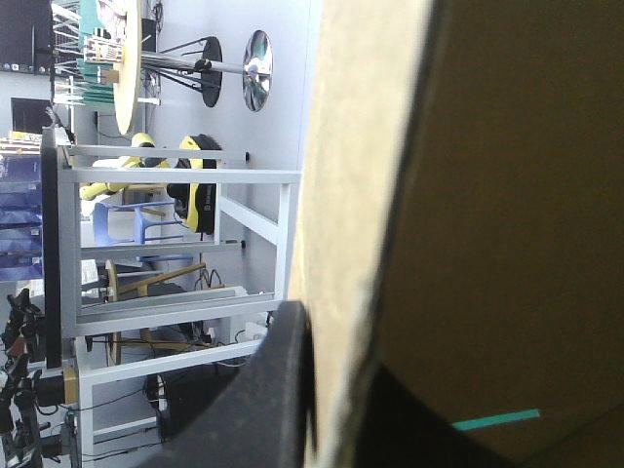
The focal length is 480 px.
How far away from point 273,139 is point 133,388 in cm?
157.8

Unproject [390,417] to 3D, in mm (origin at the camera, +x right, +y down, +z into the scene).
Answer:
(12, 30, 69)

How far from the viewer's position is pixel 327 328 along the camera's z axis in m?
0.092

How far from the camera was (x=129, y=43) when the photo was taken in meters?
2.516

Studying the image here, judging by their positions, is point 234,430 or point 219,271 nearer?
point 234,430

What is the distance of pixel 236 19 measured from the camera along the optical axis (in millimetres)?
3349

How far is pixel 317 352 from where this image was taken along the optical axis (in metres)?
0.097

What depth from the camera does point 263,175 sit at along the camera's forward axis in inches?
91.13

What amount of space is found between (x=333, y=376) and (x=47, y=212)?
194.3cm

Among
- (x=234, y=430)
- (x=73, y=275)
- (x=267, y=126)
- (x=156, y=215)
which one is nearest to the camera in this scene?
(x=234, y=430)

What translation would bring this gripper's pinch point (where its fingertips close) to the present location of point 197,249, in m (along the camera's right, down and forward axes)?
(-0.832, 0.262, 3.499)

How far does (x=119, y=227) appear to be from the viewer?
450.1 cm

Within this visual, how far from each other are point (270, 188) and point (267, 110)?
0.491 meters

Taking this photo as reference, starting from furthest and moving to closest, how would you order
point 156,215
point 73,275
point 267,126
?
1. point 156,215
2. point 267,126
3. point 73,275

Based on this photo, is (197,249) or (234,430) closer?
(234,430)

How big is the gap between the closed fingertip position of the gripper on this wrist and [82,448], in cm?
236.4

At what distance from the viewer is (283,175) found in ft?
7.788

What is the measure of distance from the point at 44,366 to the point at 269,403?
7.376 ft

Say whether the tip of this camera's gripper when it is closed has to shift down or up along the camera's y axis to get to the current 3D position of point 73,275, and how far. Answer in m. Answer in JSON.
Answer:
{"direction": "down", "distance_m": 0.227}

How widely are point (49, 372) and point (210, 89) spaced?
251.4cm

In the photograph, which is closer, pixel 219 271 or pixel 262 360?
pixel 262 360

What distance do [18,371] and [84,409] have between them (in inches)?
12.17

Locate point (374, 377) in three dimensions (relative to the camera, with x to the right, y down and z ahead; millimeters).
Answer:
(11, 28, 81)

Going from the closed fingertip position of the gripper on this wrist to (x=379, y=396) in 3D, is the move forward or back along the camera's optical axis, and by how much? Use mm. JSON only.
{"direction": "back", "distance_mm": 44}

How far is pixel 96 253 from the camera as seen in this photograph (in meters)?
3.385

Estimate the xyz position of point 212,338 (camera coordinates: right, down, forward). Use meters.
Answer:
(-0.718, 0.964, 3.615)

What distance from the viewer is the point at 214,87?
379.3cm
